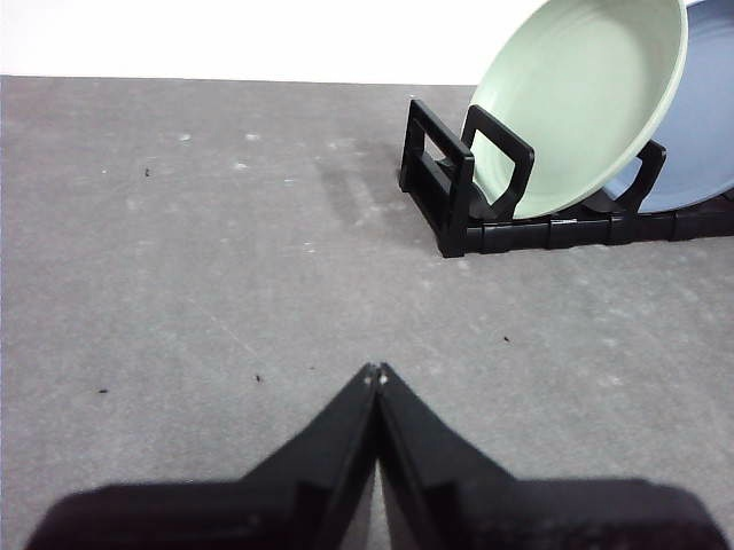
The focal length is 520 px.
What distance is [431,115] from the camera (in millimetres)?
402

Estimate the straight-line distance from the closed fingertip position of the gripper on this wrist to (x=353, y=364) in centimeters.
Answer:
15.2

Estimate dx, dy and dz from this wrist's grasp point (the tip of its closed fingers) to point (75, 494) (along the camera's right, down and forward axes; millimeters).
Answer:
(-121, 61, 77)

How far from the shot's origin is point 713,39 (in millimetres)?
435

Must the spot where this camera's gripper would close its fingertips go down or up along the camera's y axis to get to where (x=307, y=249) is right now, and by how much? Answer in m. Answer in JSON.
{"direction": "up", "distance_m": 0.046}

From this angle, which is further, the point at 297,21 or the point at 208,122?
the point at 297,21

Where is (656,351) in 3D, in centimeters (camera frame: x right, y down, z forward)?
(16.9, 4.6, 31.6)

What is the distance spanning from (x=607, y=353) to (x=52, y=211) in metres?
0.39

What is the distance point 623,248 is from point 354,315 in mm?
237

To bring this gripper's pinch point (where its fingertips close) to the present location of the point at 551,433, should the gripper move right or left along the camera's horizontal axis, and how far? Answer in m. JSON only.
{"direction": "right", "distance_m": 0.086}

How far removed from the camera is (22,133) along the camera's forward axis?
47.6cm

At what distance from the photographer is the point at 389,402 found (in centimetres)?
10.6

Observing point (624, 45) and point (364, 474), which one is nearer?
point (364, 474)

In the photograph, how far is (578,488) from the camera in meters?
0.06

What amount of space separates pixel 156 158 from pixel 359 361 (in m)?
0.30

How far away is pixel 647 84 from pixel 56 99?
561 millimetres

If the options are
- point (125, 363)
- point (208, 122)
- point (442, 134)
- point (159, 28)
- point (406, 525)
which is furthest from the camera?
point (159, 28)

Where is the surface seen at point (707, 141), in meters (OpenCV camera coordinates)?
(0.264, -0.107, 0.417)

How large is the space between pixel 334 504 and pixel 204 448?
0.18 m

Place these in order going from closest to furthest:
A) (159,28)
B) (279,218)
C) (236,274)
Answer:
1. (236,274)
2. (279,218)
3. (159,28)

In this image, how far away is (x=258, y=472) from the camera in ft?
0.27

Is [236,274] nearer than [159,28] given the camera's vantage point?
Yes

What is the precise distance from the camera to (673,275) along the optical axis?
390 mm

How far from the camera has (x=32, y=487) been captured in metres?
0.21

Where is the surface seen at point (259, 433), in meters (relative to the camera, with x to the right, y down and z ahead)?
(-0.054, 0.073, 0.242)

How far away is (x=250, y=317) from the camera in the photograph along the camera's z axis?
0.31 m

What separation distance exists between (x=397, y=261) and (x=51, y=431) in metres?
0.23
